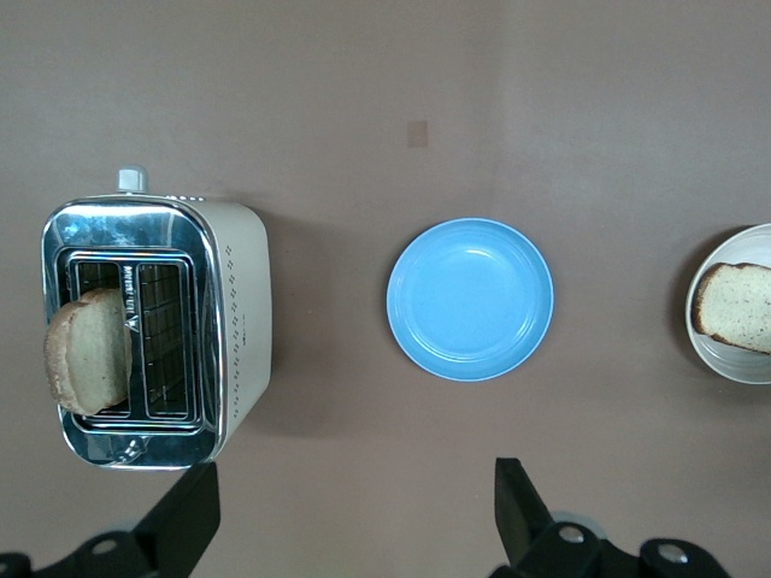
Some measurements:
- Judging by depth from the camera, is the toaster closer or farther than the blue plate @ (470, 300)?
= closer
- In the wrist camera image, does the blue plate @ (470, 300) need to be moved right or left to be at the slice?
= left
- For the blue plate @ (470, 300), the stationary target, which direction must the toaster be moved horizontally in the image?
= right
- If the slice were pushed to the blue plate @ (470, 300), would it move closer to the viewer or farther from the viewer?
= farther
